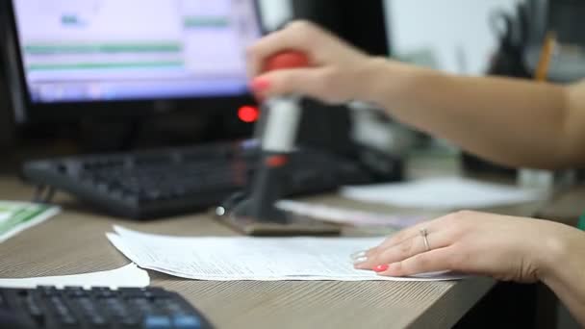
### which is bigger between the white paper document near (251,259) and the black keyboard near (185,176)
A) the black keyboard B) the white paper document
A) the black keyboard

